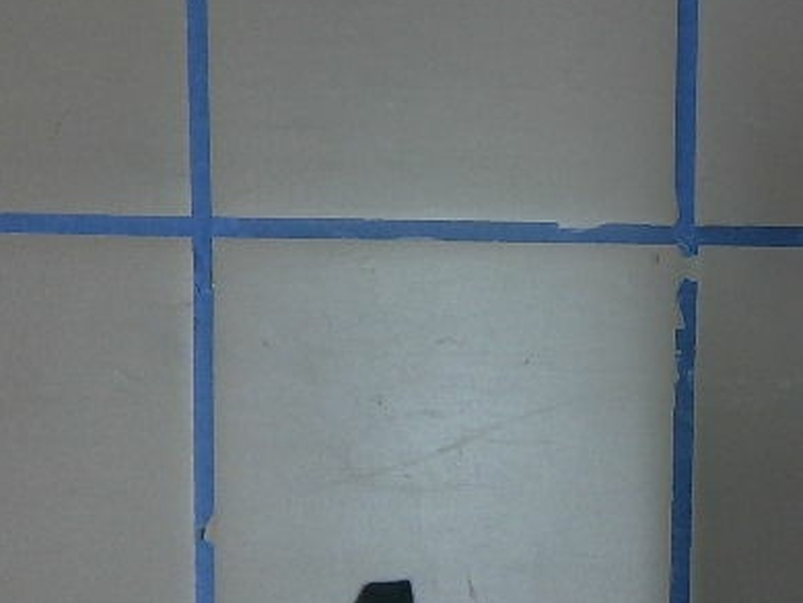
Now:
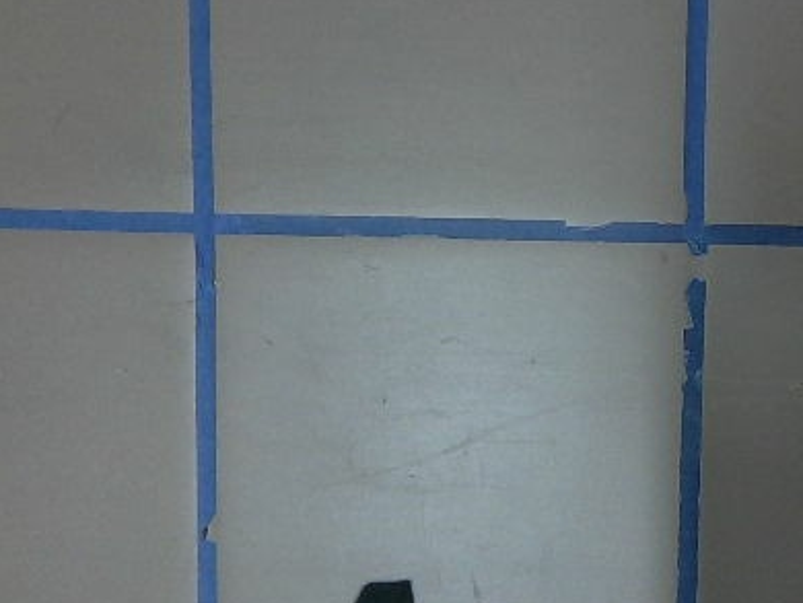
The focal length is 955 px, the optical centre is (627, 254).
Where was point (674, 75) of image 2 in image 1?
[665, 78]
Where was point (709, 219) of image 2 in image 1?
[700, 220]
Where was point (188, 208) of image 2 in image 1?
[186, 212]
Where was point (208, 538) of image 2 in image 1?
[206, 538]
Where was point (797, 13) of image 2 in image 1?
[786, 17]
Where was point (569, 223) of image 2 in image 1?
[562, 225]
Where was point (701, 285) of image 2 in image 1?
[692, 285]
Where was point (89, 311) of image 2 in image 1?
[88, 314]
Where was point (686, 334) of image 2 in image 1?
[678, 334]
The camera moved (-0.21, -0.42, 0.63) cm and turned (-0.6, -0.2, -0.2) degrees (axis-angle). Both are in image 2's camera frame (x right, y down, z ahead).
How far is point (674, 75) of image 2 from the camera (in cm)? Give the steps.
In image 1: (665, 78)
Lens distortion: small
Corrected for the turn = (665, 78) rotated by (0.6, 0.2, 0.2) degrees = (669, 68)
Parallax in y = 68 − 75 = -7 px, too small to triangulate
Depth by eye ≈ 45.6 cm
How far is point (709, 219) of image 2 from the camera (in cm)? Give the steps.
In image 1: (700, 220)
Lens distortion: small
Corrected for the turn = (700, 220) rotated by (0.6, 0.2, 0.2) degrees = (704, 210)
Parallax in y = 210 − 219 = -9 px, too small to triangulate
Depth by eye ≈ 46.1 cm
